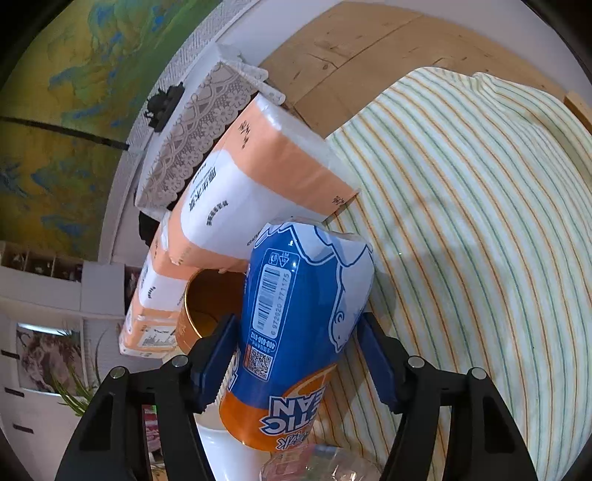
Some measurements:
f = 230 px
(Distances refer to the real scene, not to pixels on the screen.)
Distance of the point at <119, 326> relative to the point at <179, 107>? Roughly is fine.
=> 226 cm
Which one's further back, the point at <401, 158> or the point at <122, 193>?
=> the point at <122, 193>
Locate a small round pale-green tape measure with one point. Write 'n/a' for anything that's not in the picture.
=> n/a
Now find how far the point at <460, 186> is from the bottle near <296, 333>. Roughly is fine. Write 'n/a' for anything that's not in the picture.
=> 12 cm
